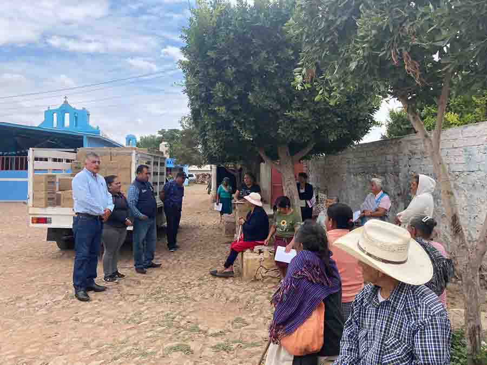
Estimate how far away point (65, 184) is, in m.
7.570
